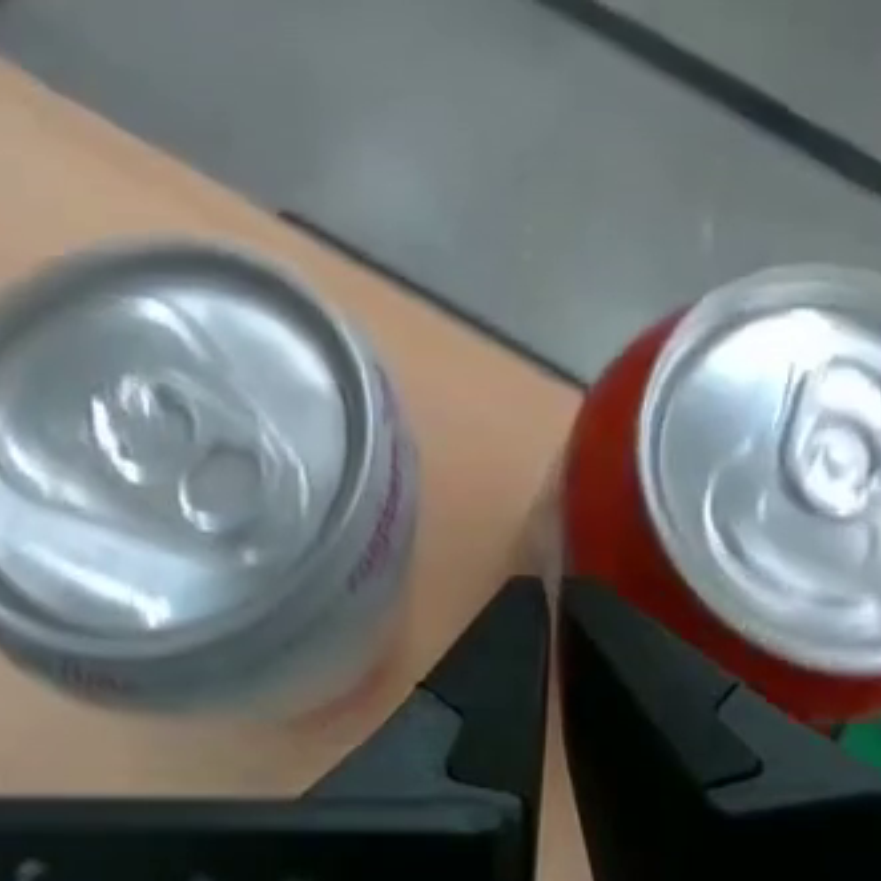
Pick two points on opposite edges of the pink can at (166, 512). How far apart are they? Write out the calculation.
Actual span ~ 5.9 cm
Opposite edges: (166, 246), (166, 709)
Span in pixels = 709 - 246 = 463 px
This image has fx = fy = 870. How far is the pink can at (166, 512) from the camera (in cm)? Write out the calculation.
Depth = focal length * actual span / span in pixels = 870 * 5.9 / 463 = 11.1 cm
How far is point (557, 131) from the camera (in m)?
1.476
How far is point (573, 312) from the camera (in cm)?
136.9
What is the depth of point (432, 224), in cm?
140.0
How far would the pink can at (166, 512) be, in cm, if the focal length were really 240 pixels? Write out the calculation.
Depth = focal length * actual span / span in pixels = 240 * 5.9 / 463 = 3.1 cm
